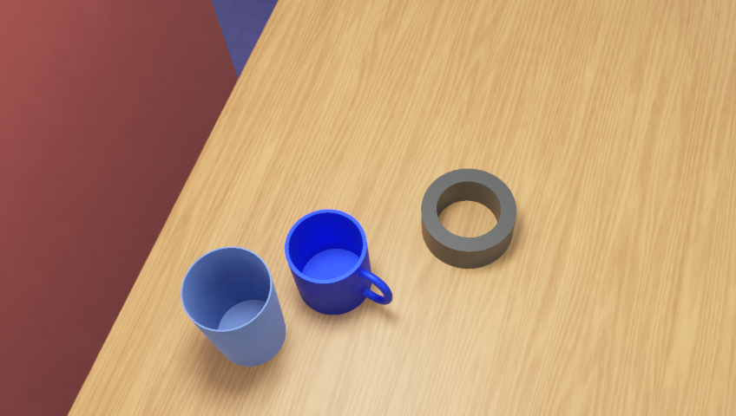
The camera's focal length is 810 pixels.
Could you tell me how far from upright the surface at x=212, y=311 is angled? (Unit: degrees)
3
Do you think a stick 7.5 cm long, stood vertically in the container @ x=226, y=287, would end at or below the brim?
Yes.
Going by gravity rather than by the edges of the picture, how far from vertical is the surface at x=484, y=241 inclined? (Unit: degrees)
90
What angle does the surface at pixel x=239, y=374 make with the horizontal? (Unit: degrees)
0
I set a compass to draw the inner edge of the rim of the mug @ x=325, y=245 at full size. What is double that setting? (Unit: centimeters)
8.3
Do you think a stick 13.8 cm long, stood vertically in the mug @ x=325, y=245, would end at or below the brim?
No.
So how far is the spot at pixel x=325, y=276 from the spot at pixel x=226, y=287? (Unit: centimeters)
12.4
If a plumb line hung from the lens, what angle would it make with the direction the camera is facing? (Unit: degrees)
29
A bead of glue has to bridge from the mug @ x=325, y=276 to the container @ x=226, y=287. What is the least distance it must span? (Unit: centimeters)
2.5
